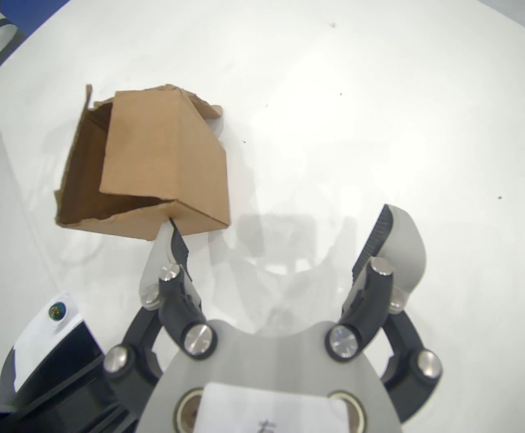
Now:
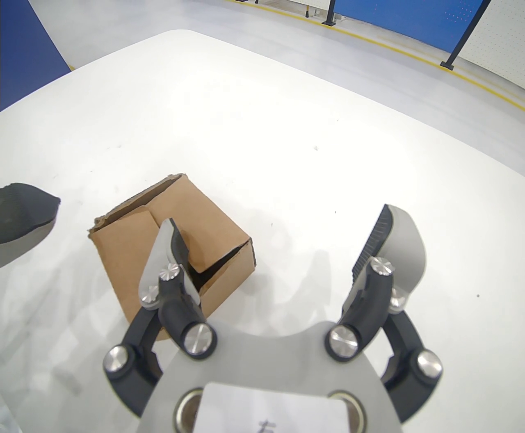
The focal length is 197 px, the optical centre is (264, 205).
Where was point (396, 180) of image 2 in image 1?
[433, 63]
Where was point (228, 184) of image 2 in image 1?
[230, 68]
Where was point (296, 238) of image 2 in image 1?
[291, 120]
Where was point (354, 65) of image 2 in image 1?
out of view
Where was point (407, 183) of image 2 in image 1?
[446, 67]
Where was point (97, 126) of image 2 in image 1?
[114, 27]
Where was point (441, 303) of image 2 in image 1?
[449, 197]
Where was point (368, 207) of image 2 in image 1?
[385, 90]
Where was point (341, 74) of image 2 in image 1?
out of view
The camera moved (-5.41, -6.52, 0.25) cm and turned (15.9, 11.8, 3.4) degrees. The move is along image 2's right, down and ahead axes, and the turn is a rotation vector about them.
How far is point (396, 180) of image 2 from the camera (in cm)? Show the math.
Match in image 1: (433, 63)
Lens distortion: too large to triangulate
Depth ≈ 26.8 cm
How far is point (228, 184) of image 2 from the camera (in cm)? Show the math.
Match in image 1: (230, 68)
Lens distortion: small
Corrected for the turn = (230, 68) rotated by (-15.9, -11.8, -3.4) degrees = (188, 135)
Parallax in y = 135 - 184 = -49 px
Pixels from centre = 135 - 205 = -70 px
Depth = (focal length · move down - pixels from centre · move ahead) / parallax = (197 · (-6.52) - (-70) · 0.25) / (-49) = (-1284.44 - (-17.5)) / (-49) = -1266.94 / (-49) = 25.9 cm
